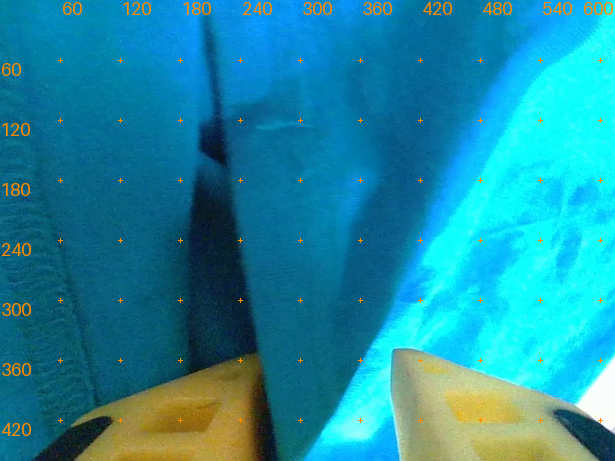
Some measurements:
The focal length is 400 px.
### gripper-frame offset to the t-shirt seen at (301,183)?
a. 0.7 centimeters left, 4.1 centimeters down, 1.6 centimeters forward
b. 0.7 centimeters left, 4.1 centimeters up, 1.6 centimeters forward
b. 0.7 centimeters left, 4.1 centimeters up, 1.6 centimeters forward

